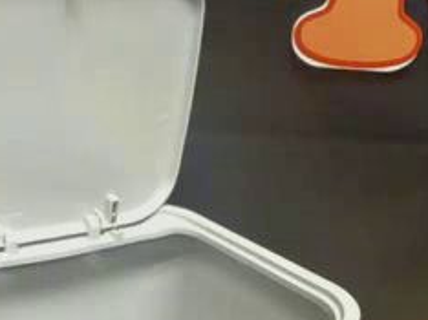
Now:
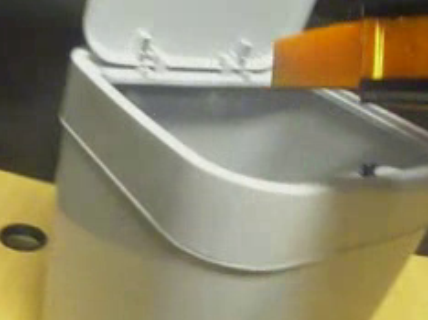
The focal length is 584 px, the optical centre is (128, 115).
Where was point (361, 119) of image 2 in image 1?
[253, 270]
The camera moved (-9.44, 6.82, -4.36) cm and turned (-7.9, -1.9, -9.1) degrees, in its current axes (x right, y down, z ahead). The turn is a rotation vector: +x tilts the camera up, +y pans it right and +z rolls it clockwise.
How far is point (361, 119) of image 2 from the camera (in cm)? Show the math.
In image 1: (253, 270)
Lens distortion: too large to triangulate
Depth ~ 41.7 cm
